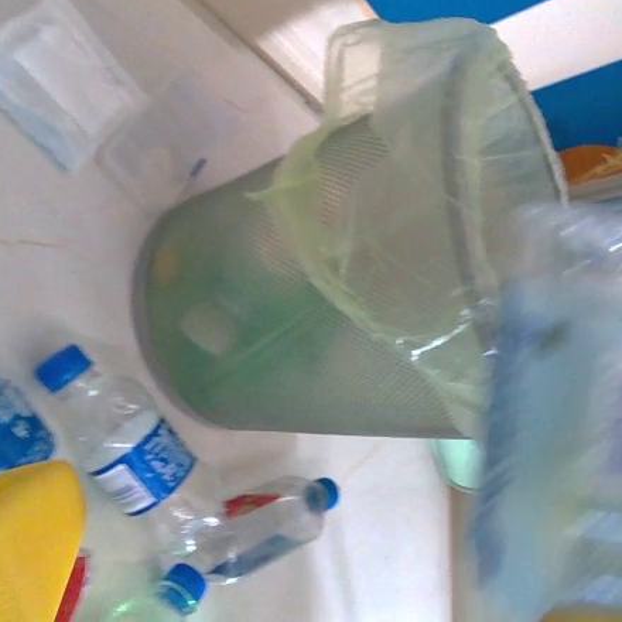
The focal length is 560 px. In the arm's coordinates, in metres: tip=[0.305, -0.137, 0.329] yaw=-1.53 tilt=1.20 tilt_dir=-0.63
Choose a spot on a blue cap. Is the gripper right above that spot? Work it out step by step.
Blue cap: pixel (65, 364)
Going straight down, the gripper lands: left of the image
Gap right in the image ~ 0.097 m
Gap up in the image ~ 0.075 m
Image right, in the arm's axes = (cos(yaw), sin(yaw)) = (cos(-1.53), sin(-1.53)) = (0.041, -0.999)
Image up, in the arm's axes = (-sin(yaw), cos(yaw)) = (0.999, 0.041)
Move = gap right * image right + gap up * image up = 0.097 * (0.041, -0.999) + 0.075 * (0.999, 0.041) = (0.079, -0.094) m
New position = tip + move = (0.305, -0.137) + (0.079, -0.094) = (0.384, -0.231) m
Distance to move = sqrt(0.079**2 + (-0.094)**2) = 0.123 m
Lined up (within 0.02 m)? 0.123 >= 0.02, so no
